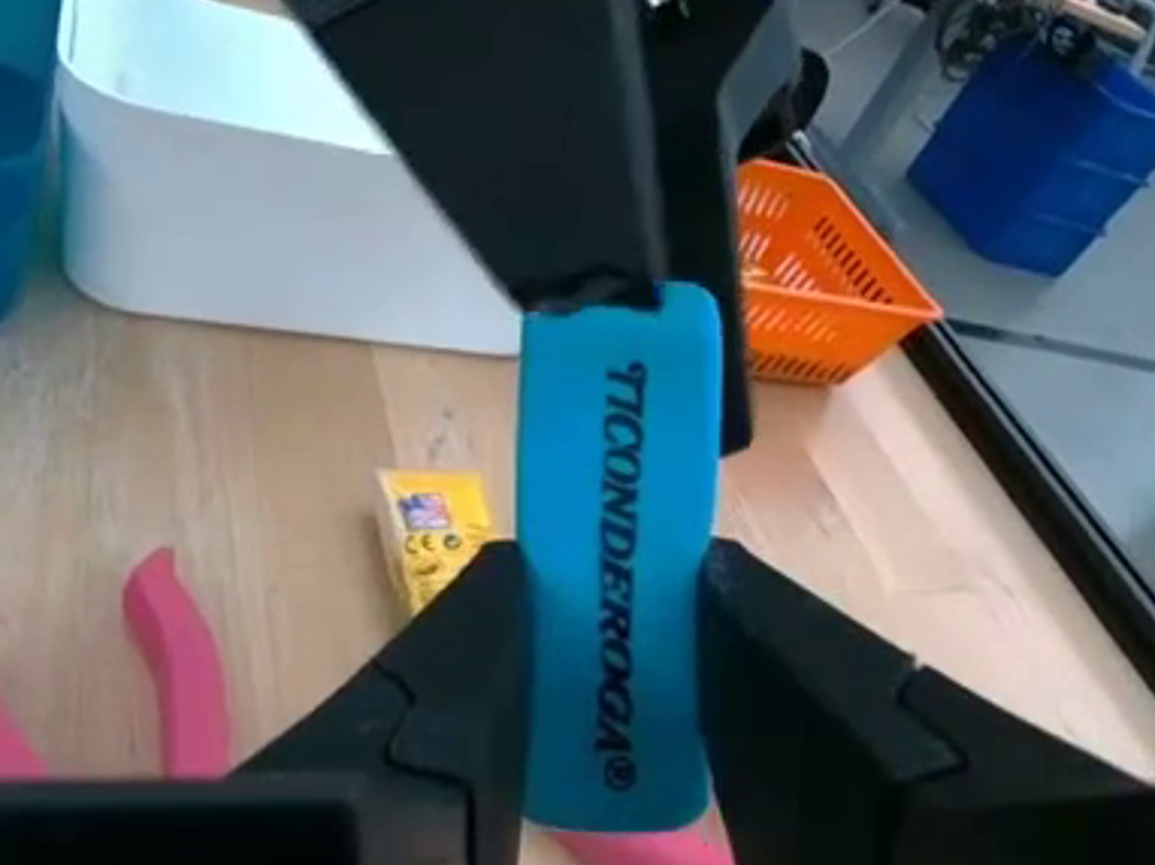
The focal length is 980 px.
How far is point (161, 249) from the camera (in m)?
0.306
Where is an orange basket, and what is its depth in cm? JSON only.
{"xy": [814, 303], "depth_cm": 40.3}
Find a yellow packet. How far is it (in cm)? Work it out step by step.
Position in the image: (436, 524)
Opposite edges: (384, 546), (487, 523)
Size in the image = sqrt((487 - 384)^2 + (546 - 523)^2) = 106 px
Real size: about 3.2 cm
Distance from the camera = focal length * real size / size in the image = 980 * 3.2 / 106 = 29.6 cm
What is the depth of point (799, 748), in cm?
7.3
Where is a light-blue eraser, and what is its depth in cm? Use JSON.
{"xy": [618, 452], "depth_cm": 10.5}
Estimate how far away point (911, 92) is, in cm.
291.3
